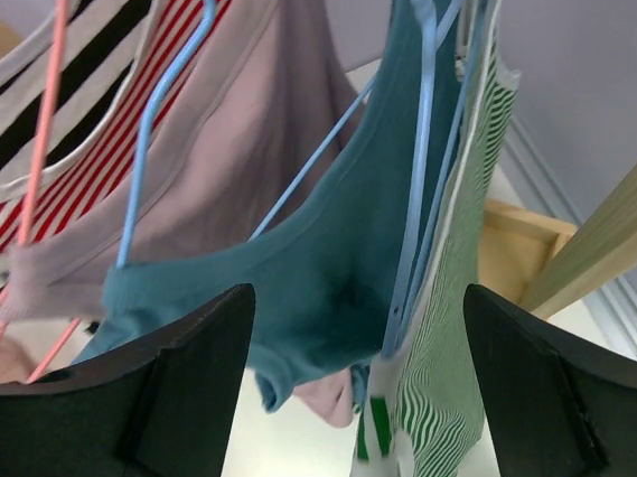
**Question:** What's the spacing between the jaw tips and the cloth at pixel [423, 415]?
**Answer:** ~123 mm.

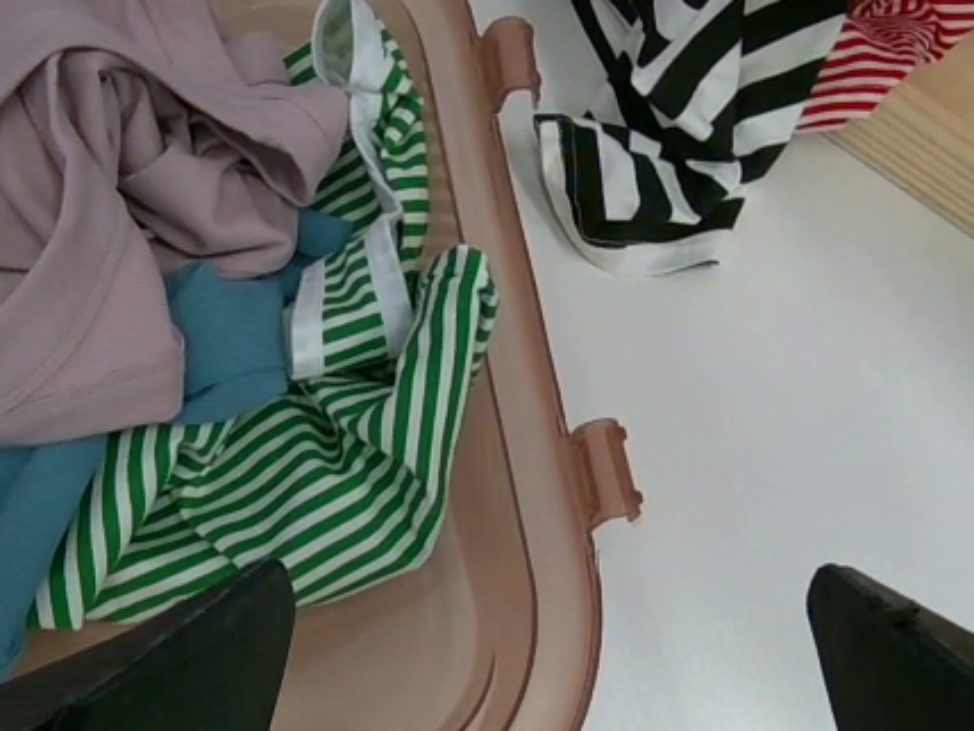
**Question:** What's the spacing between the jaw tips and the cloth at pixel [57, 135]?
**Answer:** ~239 mm.

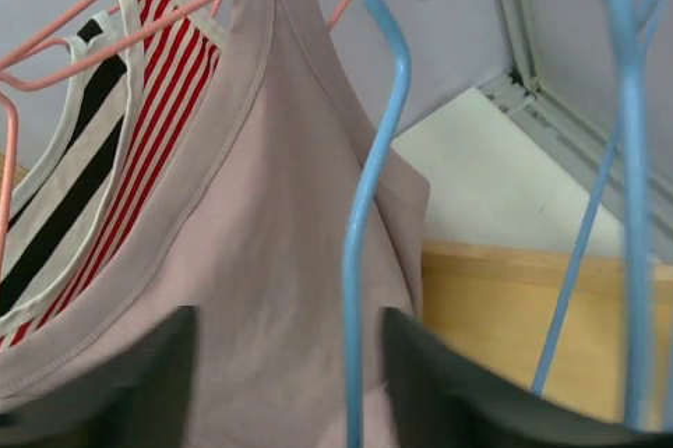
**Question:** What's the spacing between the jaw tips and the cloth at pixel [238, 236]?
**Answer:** ~167 mm.

